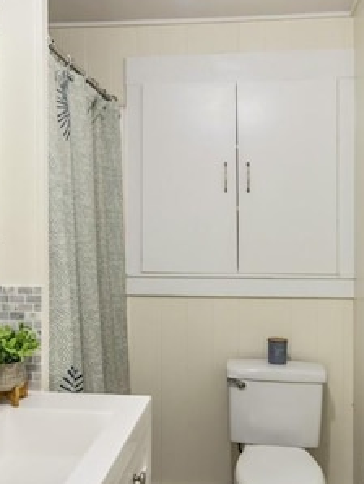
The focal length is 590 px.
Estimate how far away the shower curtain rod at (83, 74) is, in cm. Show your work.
Endpoints: (48, 40), (116, 102)
Physical span ≈ 32.2 cm
Span in pixels = √((116 - 48)² + (102 - 40)²) = 92 px
Depth = focal length × physical span / span in pixels = 590 × 32.2 / 92 = 206.5 cm
